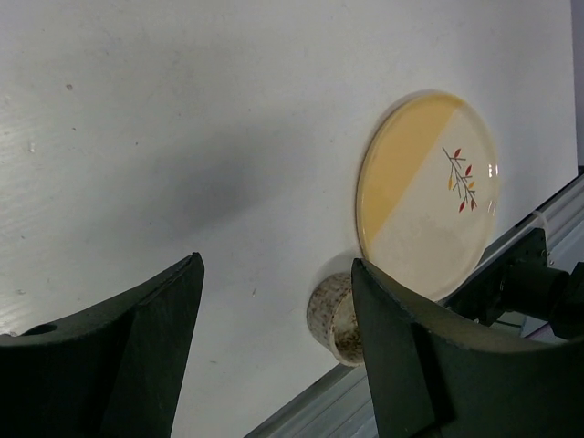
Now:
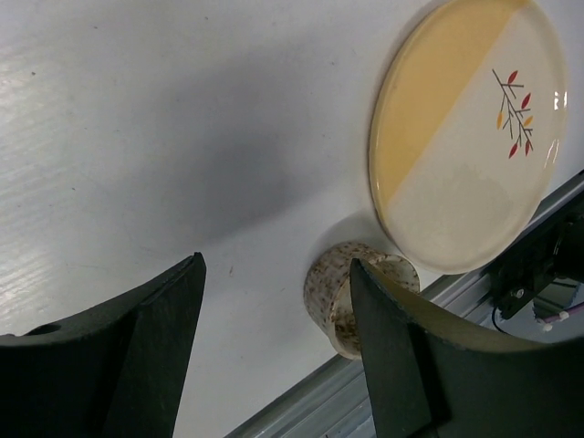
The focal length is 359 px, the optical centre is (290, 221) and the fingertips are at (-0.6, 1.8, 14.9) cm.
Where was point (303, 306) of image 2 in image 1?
[306, 325]
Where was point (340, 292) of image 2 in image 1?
[339, 308]
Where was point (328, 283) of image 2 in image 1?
[328, 302]
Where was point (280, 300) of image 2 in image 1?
[289, 319]
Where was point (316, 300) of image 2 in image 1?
[318, 317]
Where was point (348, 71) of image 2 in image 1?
[341, 146]
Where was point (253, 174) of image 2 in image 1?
[271, 217]
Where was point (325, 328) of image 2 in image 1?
[326, 340]
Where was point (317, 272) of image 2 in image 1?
[318, 295]
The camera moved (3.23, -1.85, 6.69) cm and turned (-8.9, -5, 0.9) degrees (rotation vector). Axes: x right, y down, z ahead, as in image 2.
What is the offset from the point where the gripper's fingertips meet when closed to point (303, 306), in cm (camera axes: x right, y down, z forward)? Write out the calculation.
Same point in image 1: (306, 325)
Lens distortion: small
With the camera's turn undone = (306, 325) rotated by (8.9, 5, -0.9) degrees = (338, 267)
Parallax in y = 267 − 306 = -39 px
Pixels from centre = 267 − 221 = 46 px
Depth = (focal length × move down − pixels from centre × move ahead) ÷ parallax = (359 × (-1.85) − 46 × 6.69) ÷ (-39) = (-664.15 − 307.74) ÷ (-39) = -971.89 ÷ (-39) = 24.9 cm
Right of the camera = (x − centre x) × depth ÷ focal length = (303 − 290) × 24.9 ÷ 359 = 0.9 cm
Down from the camera = (y − centre y) × depth ÷ focal length = (306 − 221) × 24.9 ÷ 359 = 5.9 cm
Offset = (right, down, depth) − fingertips = (0.9, 5.9, 24.9) − (-0.6, 1.8, 14.9) = (1.5, 4.1, 10.0) cm
Is that point where the fingertips would close? no
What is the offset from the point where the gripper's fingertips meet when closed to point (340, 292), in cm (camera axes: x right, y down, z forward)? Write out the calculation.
Same point in image 1: (339, 308)
Lens distortion: small
With the camera's turn undone = (339, 308) rotated by (8.9, 5, -0.9) degrees = (371, 251)
Parallax in y = 251 − 292 = -41 px
Pixels from centre = 251 − 221 = 30 px
Depth = (focal length × move down − pixels from centre × move ahead) ÷ parallax = (359 × (-1.85) − 30 × 6.69) ÷ (-41) = (-664.15 − 200.7) ÷ (-41) = -864.85 ÷ (-41) = 21.1 cm
Right of the camera = (x − centre x) × depth ÷ focal length = (340 − 290) × 21.1 ÷ 359 = 2.9 cm
Down from the camera = (y − centre y) × depth ÷ focal length = (292 − 221) × 21.1 ÷ 359 = 4.2 cm
Offset = (right, down, depth) − fingertips = (2.9, 4.2, 21.1) − (-0.6, 1.8, 14.9) = (3.5, 2.4, 6.2) cm
Is that point where the fingertips would close? no
